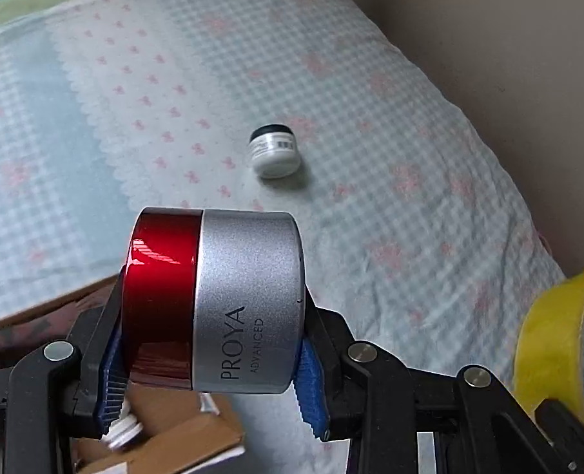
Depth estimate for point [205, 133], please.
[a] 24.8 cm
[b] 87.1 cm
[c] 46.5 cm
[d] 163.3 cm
[c] 46.5 cm
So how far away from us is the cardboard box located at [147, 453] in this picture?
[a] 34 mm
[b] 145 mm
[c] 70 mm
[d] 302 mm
[d] 302 mm
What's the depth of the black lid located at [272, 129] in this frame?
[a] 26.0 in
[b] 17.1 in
[b] 17.1 in
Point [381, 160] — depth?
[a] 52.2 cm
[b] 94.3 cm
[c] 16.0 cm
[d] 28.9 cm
[a] 52.2 cm
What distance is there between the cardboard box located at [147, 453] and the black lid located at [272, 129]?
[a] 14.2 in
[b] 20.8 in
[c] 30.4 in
[a] 14.2 in
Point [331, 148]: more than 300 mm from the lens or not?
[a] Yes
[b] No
[a] Yes
